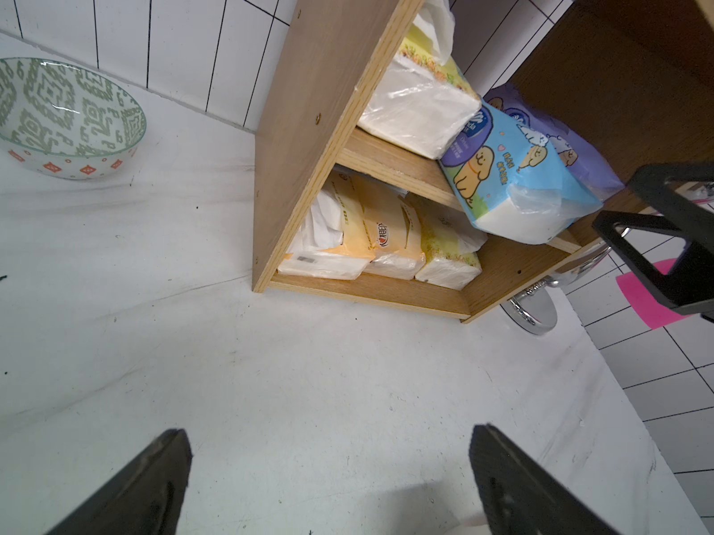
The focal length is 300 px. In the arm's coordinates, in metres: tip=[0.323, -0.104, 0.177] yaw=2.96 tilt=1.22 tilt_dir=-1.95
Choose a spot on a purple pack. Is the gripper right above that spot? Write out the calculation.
Purple pack: at (588, 166)
Going straight down, the gripper lands at: (209, 492)
Error right in the image ≈ 0.234 m
Error up in the image ≈ 0.219 m
Image right, in the arm's axes = (cos(yaw), sin(yaw)) = (cos(2.96), sin(2.96)) = (-0.984, 0.181)
Image up, in the arm's axes = (-sin(yaw), cos(yaw)) = (-0.181, -0.984)
Move = error right × image right + error up × image up = 0.234 × (-0.984, 0.181) + 0.219 × (-0.181, -0.984) = (-0.270, -0.173) m
Goal = tip + move = (0.323, -0.104) + (-0.270, -0.173) = (0.053, -0.277) m
Length of the move = √((-0.270)² + (-0.173)²) = 0.321 m
Lined up (within 0.02 m)? 0.321 ≥ 0.02, so no
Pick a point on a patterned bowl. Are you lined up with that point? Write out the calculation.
Patterned bowl: at (55, 114)
Going straight down, the gripper lands at: (209, 492)
Error right in the image ≈ -0.213 m
Error up in the image ≈ 0.267 m
Image right, in the arm's axes = (cos(yaw), sin(yaw)) = (cos(2.96), sin(2.96)) = (-0.984, 0.181)
Image up, in the arm's axes = (-sin(yaw), cos(yaw)) = (-0.181, -0.984)
Move = error right × image right + error up × image up = -0.213 × (-0.984, 0.181) + 0.267 × (-0.181, -0.984) = (0.161, -0.301) m
Goal = tip + move = (0.323, -0.104) + (0.161, -0.301) = (0.484, -0.405) m
Length of the move = √(0.161² + (-0.301)²) = 0.341 m
Lined up (within 0.02 m)? 0.341 ≥ 0.02, so no
